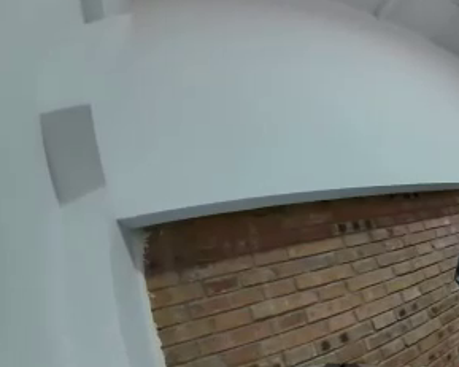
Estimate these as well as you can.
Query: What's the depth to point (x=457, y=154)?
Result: Roughly 98.7 cm.
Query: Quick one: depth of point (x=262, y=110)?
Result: Roughly 96.4 cm.
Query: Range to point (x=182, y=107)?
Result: Roughly 95.0 cm.
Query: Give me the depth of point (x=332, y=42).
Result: Roughly 134.7 cm.
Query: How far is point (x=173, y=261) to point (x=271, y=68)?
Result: Roughly 89.5 cm.
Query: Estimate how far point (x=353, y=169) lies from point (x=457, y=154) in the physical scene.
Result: Roughly 83.1 cm.
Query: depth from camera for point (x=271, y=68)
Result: Roughly 111.0 cm.
